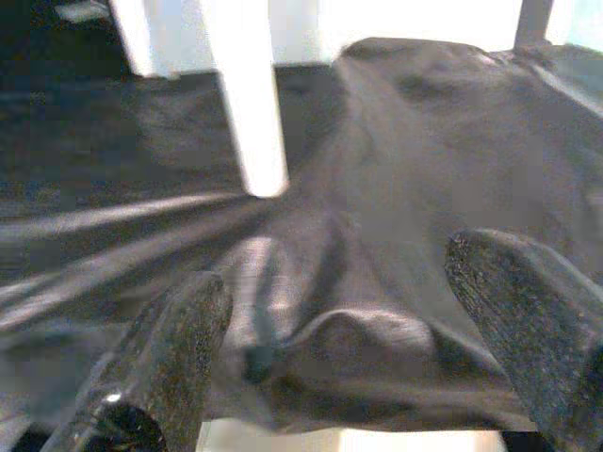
the point at x=166, y=353 depth value (centimeters) = 6.7
distance camera to the point at x=546, y=433 (centimeters) = 6.8
camera range to the point at x=512, y=243 (centimeters) = 7.8
distance from camera to the point at x=172, y=295 (centimeters) = 7.9
the point at x=577, y=323 range from camera (centimeters) = 6.1
